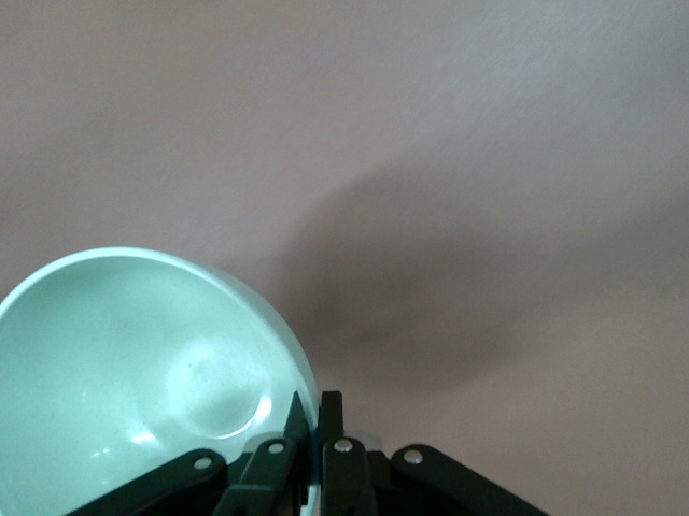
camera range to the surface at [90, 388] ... 7 inches
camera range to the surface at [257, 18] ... 9 inches
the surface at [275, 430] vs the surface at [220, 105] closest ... The surface at [275, 430]
